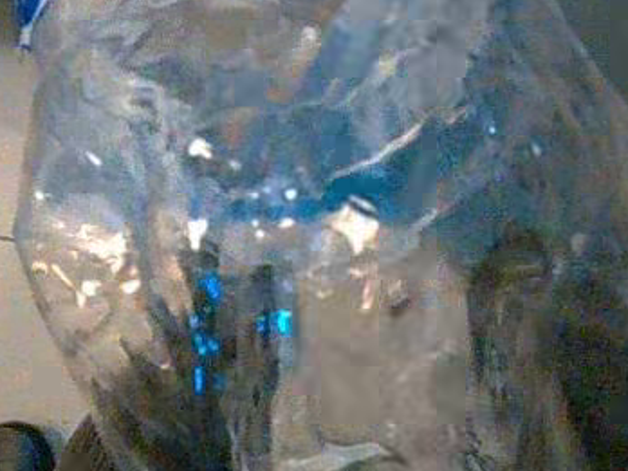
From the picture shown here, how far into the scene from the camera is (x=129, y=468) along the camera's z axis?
0.065m

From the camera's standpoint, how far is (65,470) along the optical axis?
0.241 feet

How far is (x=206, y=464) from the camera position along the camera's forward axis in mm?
64

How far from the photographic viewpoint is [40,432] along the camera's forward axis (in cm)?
60.4
